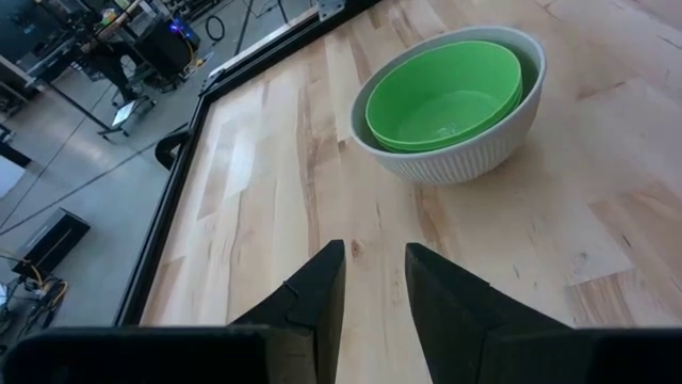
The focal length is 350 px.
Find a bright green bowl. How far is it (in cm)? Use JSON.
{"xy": [447, 94], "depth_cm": 32.1}
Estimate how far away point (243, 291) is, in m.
0.339
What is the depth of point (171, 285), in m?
0.401
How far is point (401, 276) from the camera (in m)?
0.269
